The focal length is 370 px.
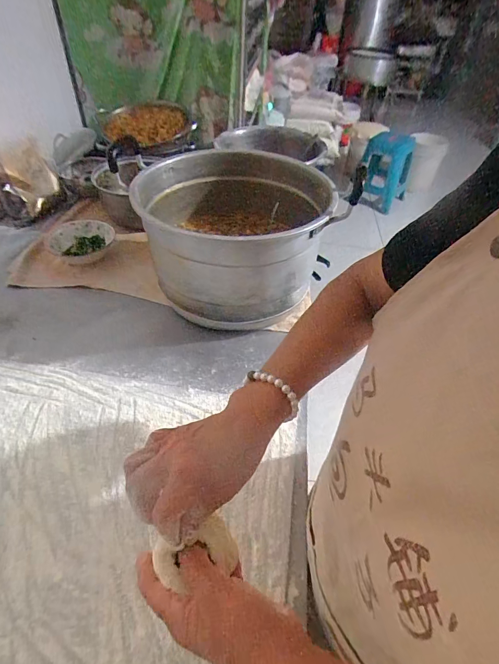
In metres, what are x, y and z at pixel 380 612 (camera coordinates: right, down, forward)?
(0.084, 0.180, 0.236)

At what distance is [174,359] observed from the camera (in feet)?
2.124

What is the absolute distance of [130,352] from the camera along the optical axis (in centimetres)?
66.0

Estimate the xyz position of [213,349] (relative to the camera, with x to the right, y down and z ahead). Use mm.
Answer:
(-66, 33, 666)

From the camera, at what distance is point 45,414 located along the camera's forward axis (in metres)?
0.554

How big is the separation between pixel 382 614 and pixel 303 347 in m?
0.208

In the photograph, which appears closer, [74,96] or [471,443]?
[471,443]

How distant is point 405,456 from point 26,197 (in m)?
0.999

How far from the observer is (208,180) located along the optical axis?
0.782m

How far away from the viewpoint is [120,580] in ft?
1.364

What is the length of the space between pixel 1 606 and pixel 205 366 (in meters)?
0.390

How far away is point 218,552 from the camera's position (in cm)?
30.6

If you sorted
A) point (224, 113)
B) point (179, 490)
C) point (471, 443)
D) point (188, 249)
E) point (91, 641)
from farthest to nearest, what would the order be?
point (224, 113) > point (188, 249) > point (91, 641) > point (179, 490) > point (471, 443)

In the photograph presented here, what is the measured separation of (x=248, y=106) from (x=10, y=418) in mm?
1202

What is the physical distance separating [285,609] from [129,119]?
1.219 m

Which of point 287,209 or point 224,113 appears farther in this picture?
point 224,113

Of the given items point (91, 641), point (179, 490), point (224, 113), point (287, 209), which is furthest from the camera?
point (224, 113)

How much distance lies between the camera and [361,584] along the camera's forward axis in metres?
0.266

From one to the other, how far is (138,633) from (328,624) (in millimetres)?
198

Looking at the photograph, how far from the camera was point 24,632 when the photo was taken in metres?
0.381

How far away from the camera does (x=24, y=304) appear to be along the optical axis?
73.1 cm

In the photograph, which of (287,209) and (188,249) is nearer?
(188,249)

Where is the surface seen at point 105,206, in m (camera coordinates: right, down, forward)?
(-0.365, -0.317, 0.930)
